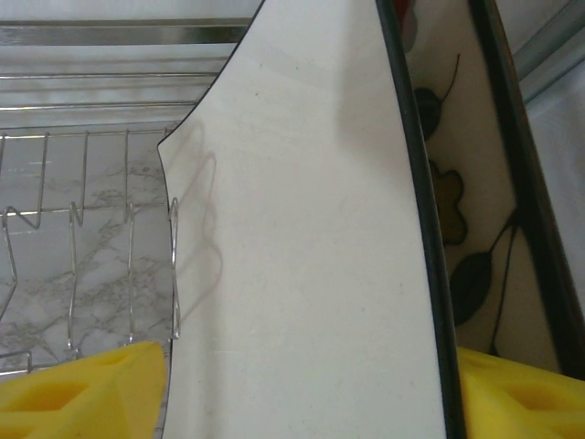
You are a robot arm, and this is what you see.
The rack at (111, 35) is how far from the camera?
21.3 cm.
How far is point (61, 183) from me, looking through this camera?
29.2 cm.
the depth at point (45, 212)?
28.5 cm.
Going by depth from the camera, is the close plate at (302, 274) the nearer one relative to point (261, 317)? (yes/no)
Yes.
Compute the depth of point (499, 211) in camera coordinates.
9.9 cm.
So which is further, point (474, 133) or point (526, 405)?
Point (474, 133).
